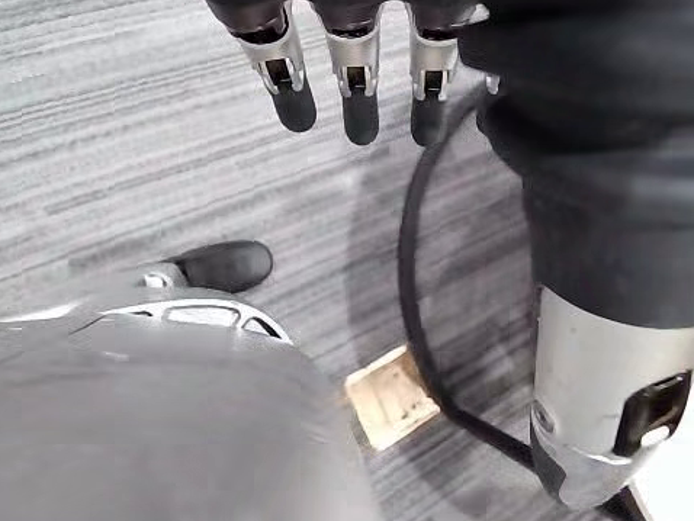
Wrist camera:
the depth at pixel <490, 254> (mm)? 668
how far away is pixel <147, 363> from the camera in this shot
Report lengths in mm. 218
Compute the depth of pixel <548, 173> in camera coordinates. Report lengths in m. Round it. 0.06
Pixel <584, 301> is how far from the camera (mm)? 76
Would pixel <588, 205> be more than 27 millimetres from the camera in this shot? yes
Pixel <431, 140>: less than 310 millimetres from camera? yes
